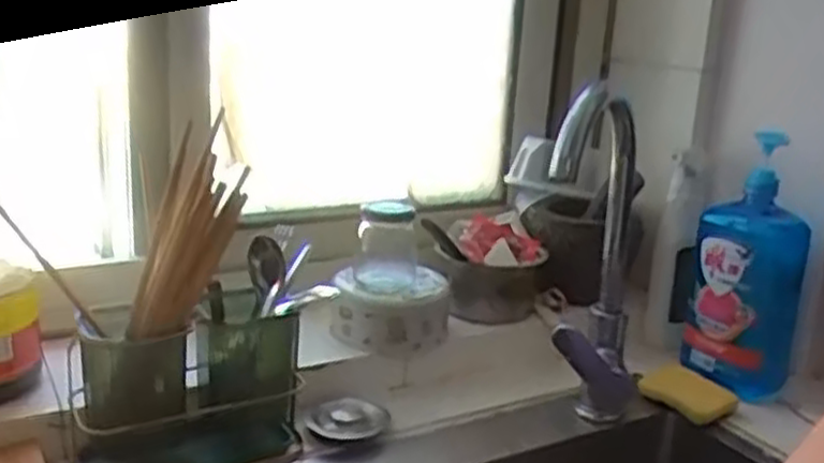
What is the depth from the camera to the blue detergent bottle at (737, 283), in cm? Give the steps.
Edges: (773, 130), (730, 391)
Physical size across the view ~ 28.8 cm
Size in the image = sqrt((773 - 730)**2 + (391 - 130)**2) = 265 px
Focal length ~ 830 px
Depth = focal length * physical size / size in the image = 830 * 28.8 / 265 = 90.2 cm
